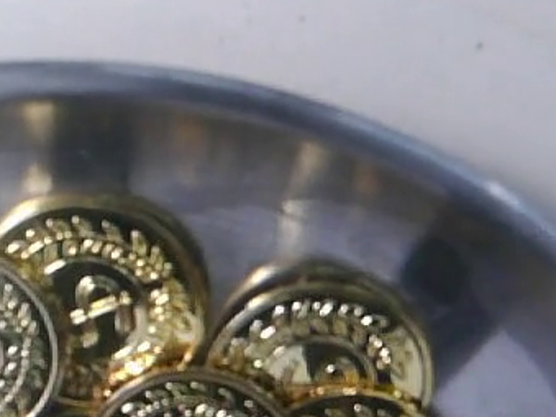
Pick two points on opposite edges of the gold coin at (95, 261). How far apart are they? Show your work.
True size ≈ 2.8 cm
Edges: (63, 196), (149, 368)
Size in the image = √((149 − 63)² + (368 − 196)²) = 192 px
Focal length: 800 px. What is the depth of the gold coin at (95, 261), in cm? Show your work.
Distance = focal length × true size ÷ size in the image = 800 × 2.8 ÷ 192 = 11.7 cm
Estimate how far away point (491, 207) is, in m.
0.104
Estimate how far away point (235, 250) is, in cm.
11.4
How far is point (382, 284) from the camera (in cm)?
11.4
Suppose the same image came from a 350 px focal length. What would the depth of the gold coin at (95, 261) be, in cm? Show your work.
Distance = focal length × true size ÷ size in the image = 350 × 2.8 ÷ 192 = 5.1 cm
